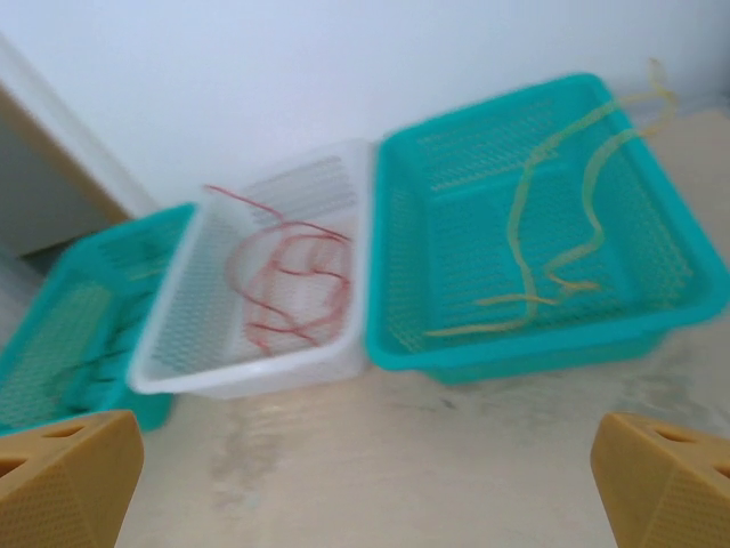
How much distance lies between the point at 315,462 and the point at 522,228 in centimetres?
34.3

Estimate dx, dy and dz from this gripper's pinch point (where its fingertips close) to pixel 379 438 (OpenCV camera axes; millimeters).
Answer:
(16, 126, 336)

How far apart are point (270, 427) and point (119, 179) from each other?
21.98 inches

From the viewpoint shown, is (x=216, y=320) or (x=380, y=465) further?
(x=216, y=320)

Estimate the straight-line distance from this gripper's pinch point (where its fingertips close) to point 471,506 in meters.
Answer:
0.32

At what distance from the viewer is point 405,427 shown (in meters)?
0.43

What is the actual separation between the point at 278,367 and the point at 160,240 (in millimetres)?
436

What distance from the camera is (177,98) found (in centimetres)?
66.8

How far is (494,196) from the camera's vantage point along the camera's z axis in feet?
1.89

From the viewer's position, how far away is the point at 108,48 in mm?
618

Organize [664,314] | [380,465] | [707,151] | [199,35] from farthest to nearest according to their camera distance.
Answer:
[199,35] > [707,151] > [380,465] > [664,314]

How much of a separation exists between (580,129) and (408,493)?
430 mm

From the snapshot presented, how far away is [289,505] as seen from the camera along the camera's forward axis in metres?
0.42

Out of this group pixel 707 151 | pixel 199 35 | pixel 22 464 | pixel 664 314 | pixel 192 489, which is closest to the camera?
pixel 22 464

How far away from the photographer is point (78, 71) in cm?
64.4

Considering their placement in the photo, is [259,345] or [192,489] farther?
[259,345]

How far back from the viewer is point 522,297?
457mm

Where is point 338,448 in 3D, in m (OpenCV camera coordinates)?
(-0.024, 0.173, 0.439)

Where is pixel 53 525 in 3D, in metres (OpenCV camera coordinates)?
(-0.049, 0.041, 0.071)

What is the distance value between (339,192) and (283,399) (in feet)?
0.98

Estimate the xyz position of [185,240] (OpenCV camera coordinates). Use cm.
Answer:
(-23.8, -4.2, 60.3)

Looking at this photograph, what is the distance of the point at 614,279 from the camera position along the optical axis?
0.43 m

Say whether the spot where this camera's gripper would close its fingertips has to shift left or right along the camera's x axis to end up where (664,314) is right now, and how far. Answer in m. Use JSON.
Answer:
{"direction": "right", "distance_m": 0.199}

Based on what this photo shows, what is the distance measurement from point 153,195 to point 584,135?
70.4 cm

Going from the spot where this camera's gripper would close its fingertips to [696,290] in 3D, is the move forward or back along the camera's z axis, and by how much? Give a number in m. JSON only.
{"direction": "forward", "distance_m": 0.222}

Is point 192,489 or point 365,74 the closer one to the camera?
point 192,489

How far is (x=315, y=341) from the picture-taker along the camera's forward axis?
0.53 metres
